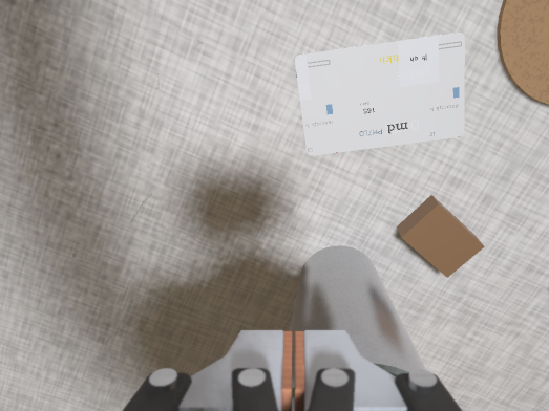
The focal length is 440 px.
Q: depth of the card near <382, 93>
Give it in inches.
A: 8.9 inches from the camera.
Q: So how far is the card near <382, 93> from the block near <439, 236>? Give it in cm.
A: Roughly 8.5 centimetres in a straight line.
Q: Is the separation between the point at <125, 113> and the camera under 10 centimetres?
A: no
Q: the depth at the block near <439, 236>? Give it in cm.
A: Its depth is about 24.1 centimetres.
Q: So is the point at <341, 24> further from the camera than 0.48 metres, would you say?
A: no
